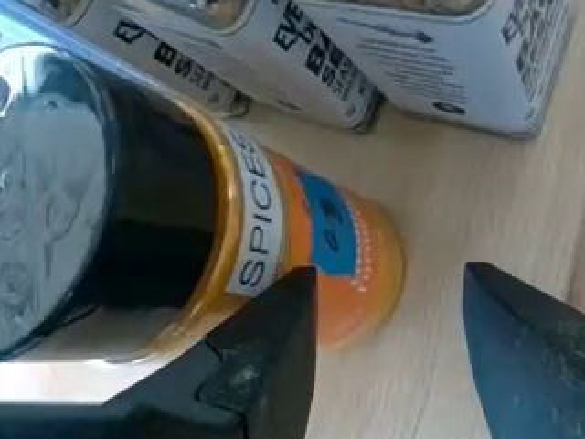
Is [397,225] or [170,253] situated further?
[397,225]

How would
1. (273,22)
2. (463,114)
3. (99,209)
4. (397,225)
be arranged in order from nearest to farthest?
(99,209) < (273,22) < (463,114) < (397,225)

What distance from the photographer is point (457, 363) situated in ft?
0.504

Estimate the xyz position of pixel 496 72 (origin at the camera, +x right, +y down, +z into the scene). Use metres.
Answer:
(0.039, -0.029, 0.111)

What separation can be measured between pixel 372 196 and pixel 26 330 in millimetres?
114

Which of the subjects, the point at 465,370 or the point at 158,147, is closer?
the point at 158,147

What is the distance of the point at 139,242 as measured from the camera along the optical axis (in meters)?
0.078

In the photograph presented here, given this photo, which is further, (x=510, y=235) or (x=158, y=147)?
(x=510, y=235)

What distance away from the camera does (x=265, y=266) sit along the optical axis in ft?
0.330

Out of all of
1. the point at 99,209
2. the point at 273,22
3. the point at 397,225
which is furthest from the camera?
the point at 397,225

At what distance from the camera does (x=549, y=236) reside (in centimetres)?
14.7

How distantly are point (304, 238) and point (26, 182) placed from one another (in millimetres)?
51

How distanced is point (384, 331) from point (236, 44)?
3.44 inches

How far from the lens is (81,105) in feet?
0.250

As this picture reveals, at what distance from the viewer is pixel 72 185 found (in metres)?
0.075

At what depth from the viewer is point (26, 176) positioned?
7.8cm

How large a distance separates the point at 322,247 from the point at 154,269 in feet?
0.147

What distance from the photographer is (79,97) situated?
0.251ft

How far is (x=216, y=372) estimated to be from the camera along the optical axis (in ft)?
0.220

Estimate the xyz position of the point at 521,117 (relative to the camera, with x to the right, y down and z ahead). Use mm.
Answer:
(55, -24, 136)

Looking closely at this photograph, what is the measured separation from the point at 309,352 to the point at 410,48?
6.3 centimetres

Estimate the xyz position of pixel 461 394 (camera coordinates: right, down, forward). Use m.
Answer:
(0.044, 0.045, 0.152)

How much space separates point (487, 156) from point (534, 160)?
0.042ft
